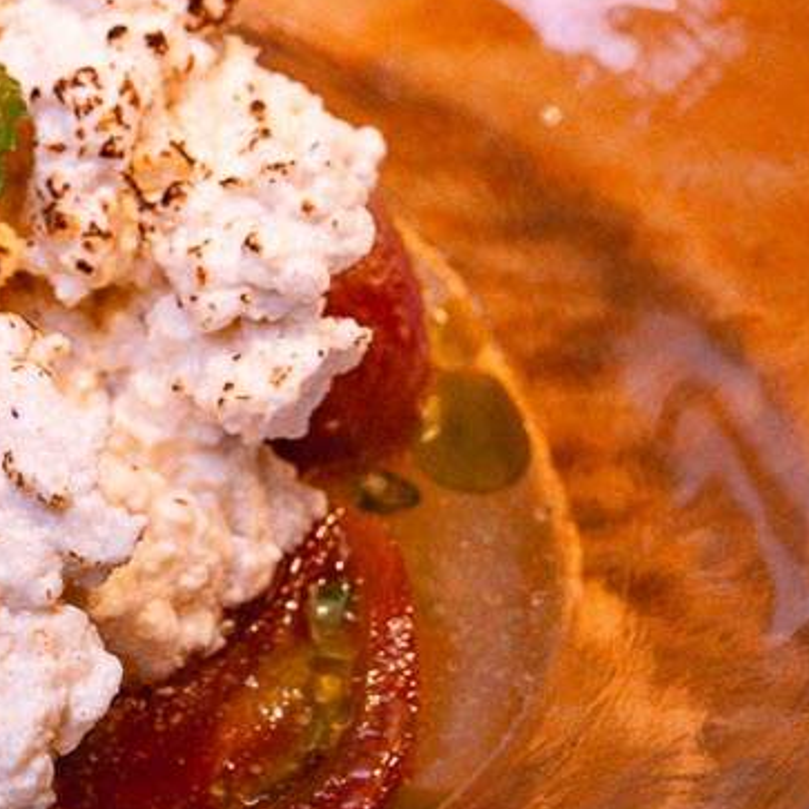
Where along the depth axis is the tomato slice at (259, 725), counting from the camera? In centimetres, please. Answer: 22.9
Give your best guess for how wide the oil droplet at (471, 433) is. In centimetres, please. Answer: 1.1
